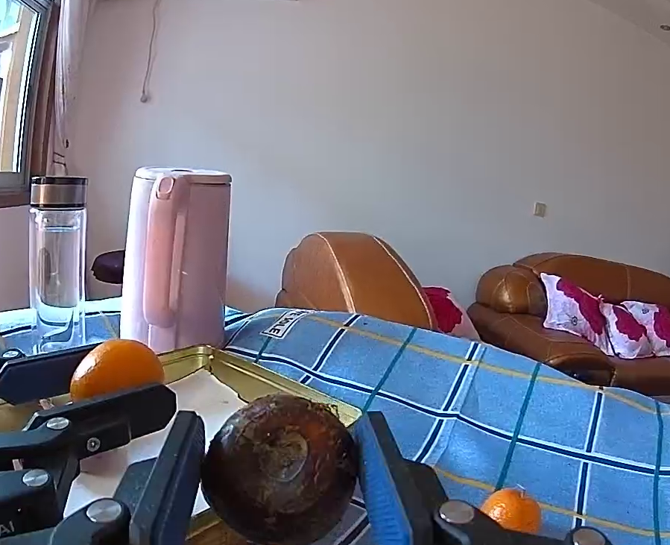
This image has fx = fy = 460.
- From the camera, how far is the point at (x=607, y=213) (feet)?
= 9.5
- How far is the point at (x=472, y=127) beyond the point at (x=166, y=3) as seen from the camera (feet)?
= 1.4
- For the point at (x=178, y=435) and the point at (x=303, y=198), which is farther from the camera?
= point at (x=303, y=198)
